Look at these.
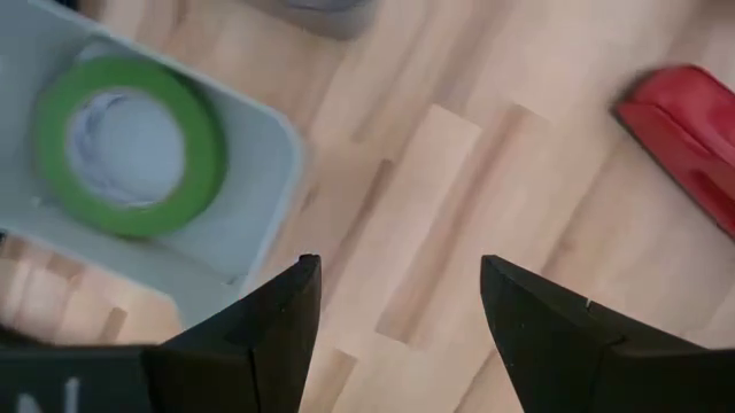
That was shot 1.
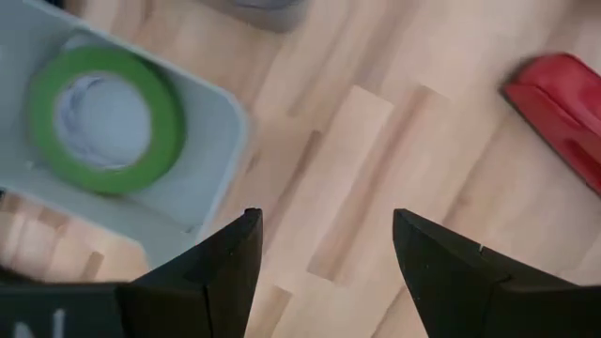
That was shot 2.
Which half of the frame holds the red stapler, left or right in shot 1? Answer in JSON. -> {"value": "right"}
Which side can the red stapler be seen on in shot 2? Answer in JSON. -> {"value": "right"}
